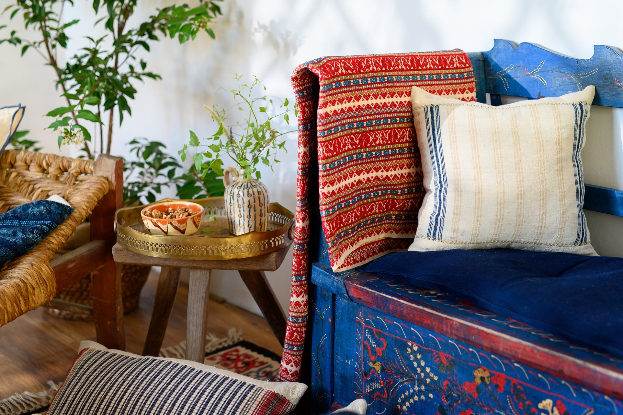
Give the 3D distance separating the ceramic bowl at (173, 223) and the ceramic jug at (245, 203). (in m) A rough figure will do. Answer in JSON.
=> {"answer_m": 0.2}
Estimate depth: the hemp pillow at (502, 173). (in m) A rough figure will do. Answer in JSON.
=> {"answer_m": 1.8}
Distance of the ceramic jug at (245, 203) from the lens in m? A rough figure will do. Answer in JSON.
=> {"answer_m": 2.0}
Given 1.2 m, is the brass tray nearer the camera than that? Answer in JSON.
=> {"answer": false}
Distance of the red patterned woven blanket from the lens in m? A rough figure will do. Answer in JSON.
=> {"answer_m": 1.8}
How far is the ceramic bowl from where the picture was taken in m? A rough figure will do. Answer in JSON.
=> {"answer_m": 2.0}
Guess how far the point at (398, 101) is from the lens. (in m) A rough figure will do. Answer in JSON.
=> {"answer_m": 1.8}
